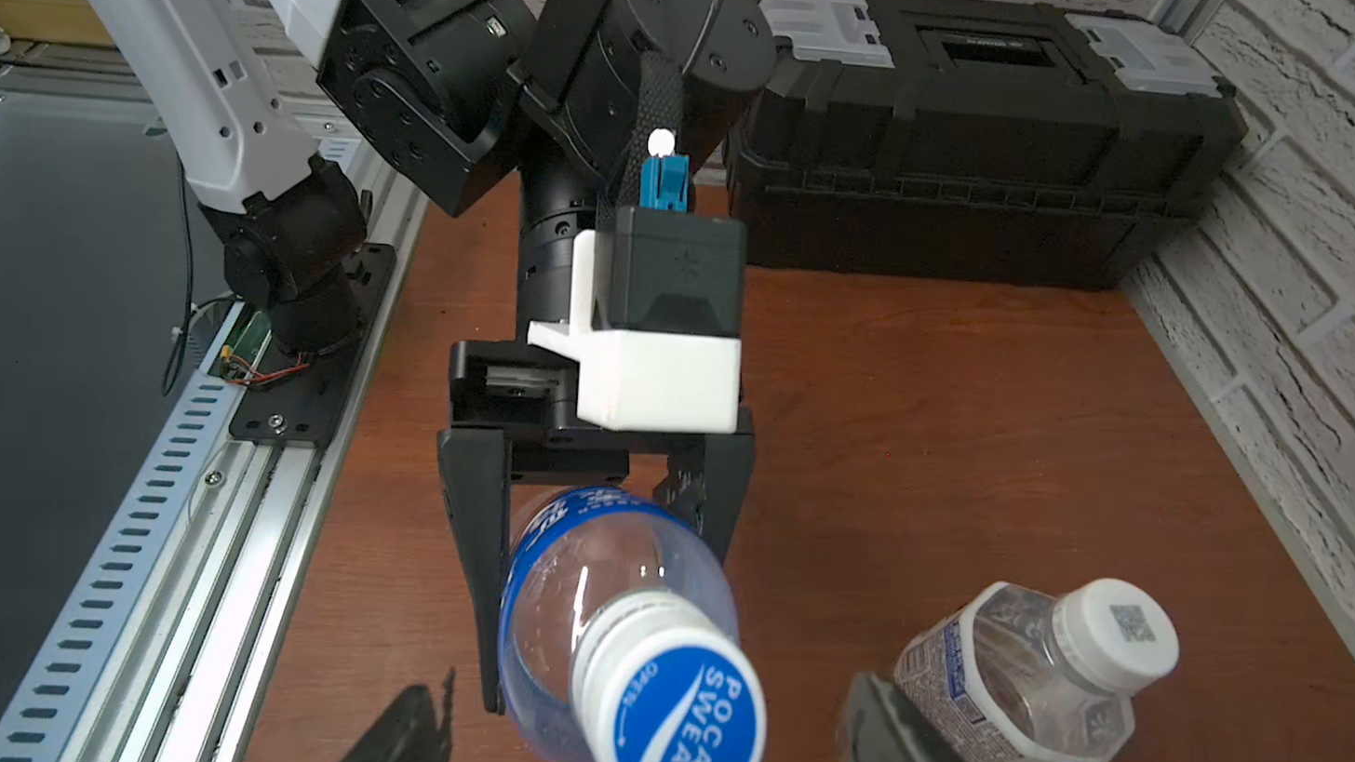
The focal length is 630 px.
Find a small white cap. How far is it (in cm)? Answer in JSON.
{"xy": [1113, 626], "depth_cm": 20.1}
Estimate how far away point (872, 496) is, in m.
0.47
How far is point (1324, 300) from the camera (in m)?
0.47
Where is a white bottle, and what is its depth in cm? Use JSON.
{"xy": [1020, 677], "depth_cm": 22.5}
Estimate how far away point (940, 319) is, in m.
0.58
